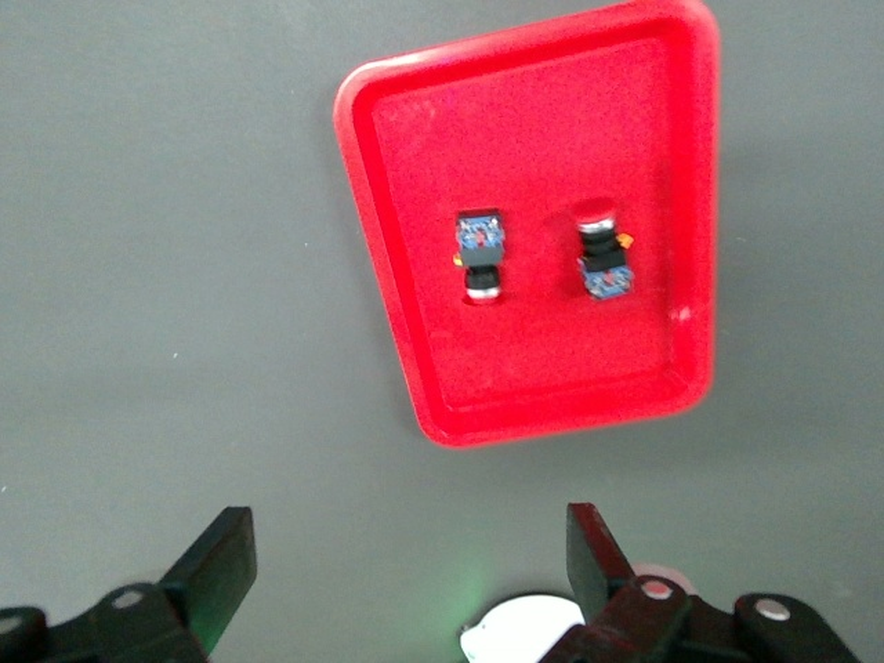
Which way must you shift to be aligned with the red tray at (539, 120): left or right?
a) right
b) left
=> a
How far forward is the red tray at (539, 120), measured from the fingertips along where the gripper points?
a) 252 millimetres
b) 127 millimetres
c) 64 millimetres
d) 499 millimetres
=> a
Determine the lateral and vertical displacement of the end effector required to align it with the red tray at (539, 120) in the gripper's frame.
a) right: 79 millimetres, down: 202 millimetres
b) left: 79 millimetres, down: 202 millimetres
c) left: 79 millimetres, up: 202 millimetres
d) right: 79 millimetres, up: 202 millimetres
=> d
